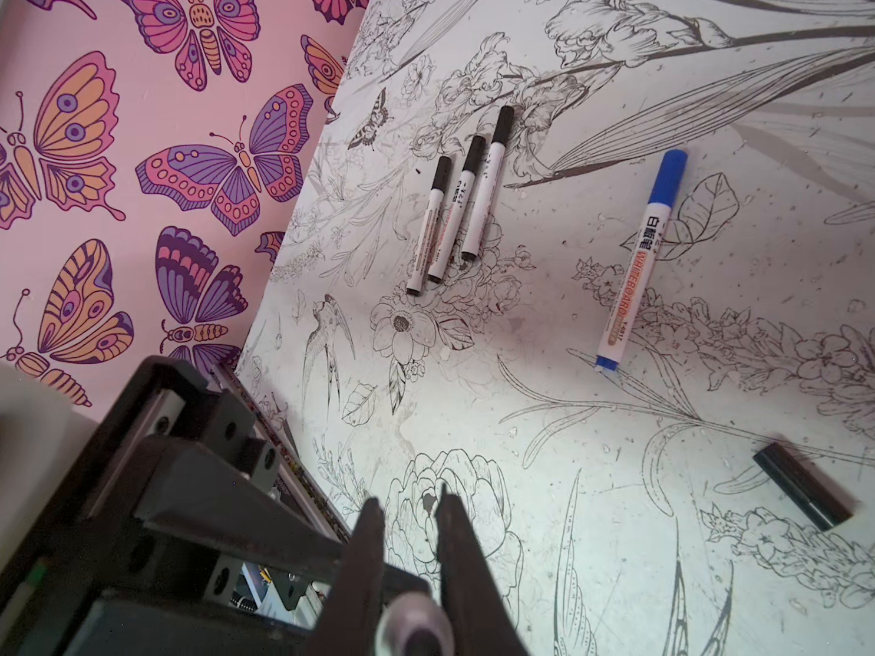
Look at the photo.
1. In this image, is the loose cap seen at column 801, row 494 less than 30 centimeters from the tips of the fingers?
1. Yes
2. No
1
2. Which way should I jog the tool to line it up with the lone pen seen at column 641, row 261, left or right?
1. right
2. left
1
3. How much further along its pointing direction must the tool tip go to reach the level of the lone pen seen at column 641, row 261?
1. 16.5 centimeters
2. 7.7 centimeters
1
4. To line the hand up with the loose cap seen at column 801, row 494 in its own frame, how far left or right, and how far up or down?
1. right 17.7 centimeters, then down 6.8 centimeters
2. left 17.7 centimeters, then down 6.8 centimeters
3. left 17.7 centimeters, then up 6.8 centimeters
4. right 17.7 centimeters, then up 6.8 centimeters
1
